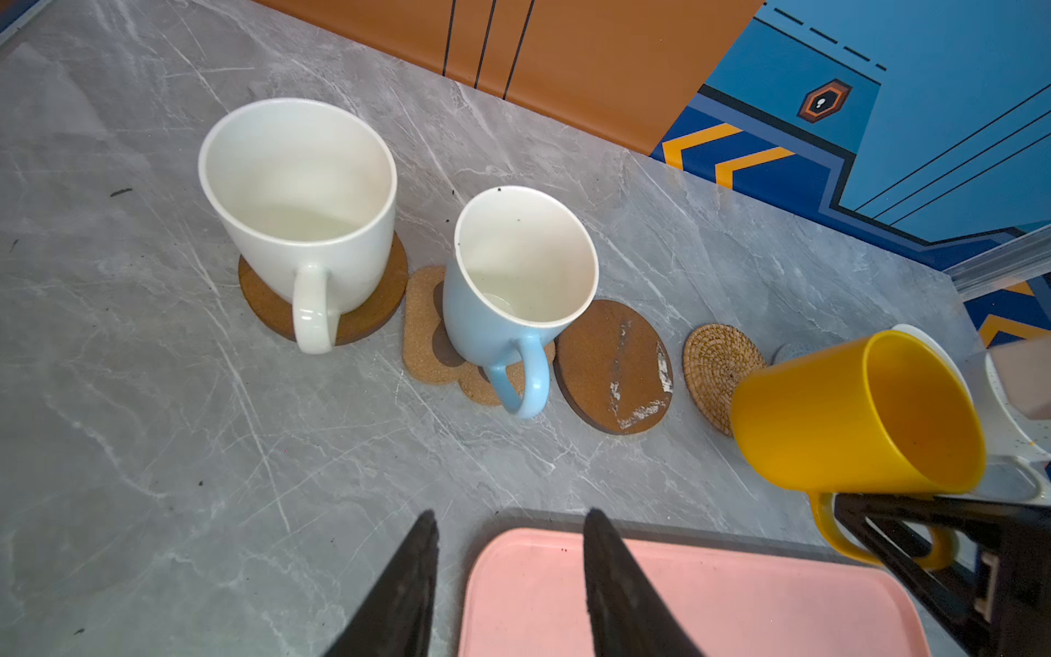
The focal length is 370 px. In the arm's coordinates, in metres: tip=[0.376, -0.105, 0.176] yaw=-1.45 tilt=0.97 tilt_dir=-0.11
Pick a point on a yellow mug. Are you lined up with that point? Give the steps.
Yellow mug: at (852, 409)
Going straight down, the gripper lands at: (425, 527)
Offset right in the image ≈ 0.204 m
Offset up in the image ≈ 0.052 m
Image right, in the arm's axes = (cos(yaw), sin(yaw)) = (cos(-1.45), sin(-1.45)) = (0.121, -0.993)
Image up, in the arm's axes = (-sin(yaw), cos(yaw)) = (0.993, 0.121)
Move = offset right × image right + offset up × image up = 0.204 × (0.121, -0.993) + 0.052 × (0.993, 0.121) = (0.076, -0.196) m
New position = tip + move = (0.376, -0.105) + (0.076, -0.196) = (0.452, -0.301) m
Length of the move = √(0.076² + (-0.196)²) = 0.210 m
Lined up (within 0.02 m)? 0.210 ≥ 0.02, so no
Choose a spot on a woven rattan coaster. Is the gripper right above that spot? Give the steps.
Woven rattan coaster: at (718, 370)
Going straight down, the gripper lands at: (425, 527)
Offset right in the image ≈ 0.260 m
Offset up in the image ≈ 0.120 m
Image right, in the arm's axes = (cos(yaw), sin(yaw)) = (cos(-1.45), sin(-1.45)) = (0.121, -0.993)
Image up, in the arm's axes = (-sin(yaw), cos(yaw)) = (0.993, 0.121)
Move = offset right × image right + offset up × image up = 0.260 × (0.121, -0.993) + 0.120 × (0.993, 0.121) = (0.151, -0.244) m
New position = tip + move = (0.376, -0.105) + (0.151, -0.244) = (0.527, -0.349) m
Length of the move = √(0.151² + (-0.244)²) = 0.287 m
Lined up (within 0.02 m)? 0.287 ≥ 0.02, so no
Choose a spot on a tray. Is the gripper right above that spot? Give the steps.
Tray: at (682, 603)
Going straight down, the gripper lands at: (425, 527)
Offset right in the image ≈ 0.183 m
Offset up in the image ≈ -0.046 m
Image right, in the arm's axes = (cos(yaw), sin(yaw)) = (cos(-1.45), sin(-1.45)) = (0.121, -0.993)
Image up, in the arm's axes = (-sin(yaw), cos(yaw)) = (0.993, 0.121)
Move = offset right × image right + offset up × image up = 0.183 × (0.121, -0.993) + (-0.046) × (0.993, 0.121) = (-0.024, -0.187) m
New position = tip + move = (0.376, -0.105) + (-0.024, -0.187) = (0.352, -0.292) m
Length of the move = √((-0.024)² + (-0.187)²) = 0.189 m
Lined up (within 0.02 m)? 0.189 ≥ 0.02, so no
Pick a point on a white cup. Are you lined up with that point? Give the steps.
White cup: at (296, 187)
Going straight down, the gripper lands at: (425, 527)
Offset right in the image ≈ -0.100 m
Offset up in the image ≈ 0.167 m
Image right, in the arm's axes = (cos(yaw), sin(yaw)) = (cos(-1.45), sin(-1.45)) = (0.121, -0.993)
Image up, in the arm's axes = (-sin(yaw), cos(yaw)) = (0.993, 0.121)
Move = offset right × image right + offset up × image up = -0.100 × (0.121, -0.993) + 0.167 × (0.993, 0.121) = (0.154, 0.120) m
New position = tip + move = (0.376, -0.105) + (0.154, 0.120) = (0.530, 0.015) m
Length of the move = √(0.154² + 0.120²) = 0.195 m
Lined up (within 0.02 m)? 0.195 ≥ 0.02, so no
